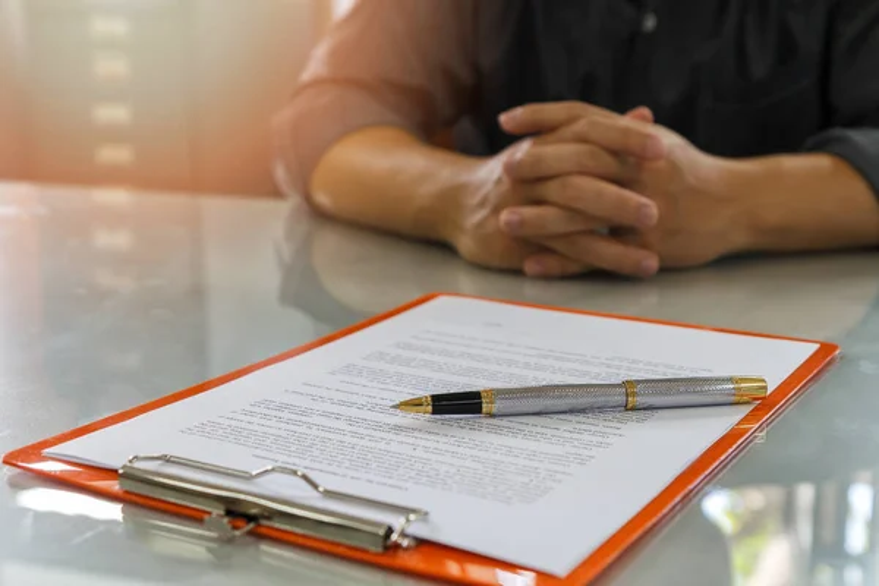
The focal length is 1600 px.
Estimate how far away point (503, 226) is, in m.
0.877
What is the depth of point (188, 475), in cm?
55.3
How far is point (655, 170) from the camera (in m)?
0.870
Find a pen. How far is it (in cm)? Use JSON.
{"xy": [595, 397], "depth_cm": 61.2}
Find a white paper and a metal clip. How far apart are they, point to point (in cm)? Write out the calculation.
White paper: pixel (468, 456), depth ~ 57.2 cm
Metal clip: pixel (268, 507), depth ~ 53.2 cm
Difference in the image plane ~ 6.8 cm
Depth difference = 57.2 - 53.2 = 4.0 cm
Distance = sqrt(difference in the image plane**2 + depth difference**2) = sqrt(6.8**2 + 4.0**2) = 7.9 cm
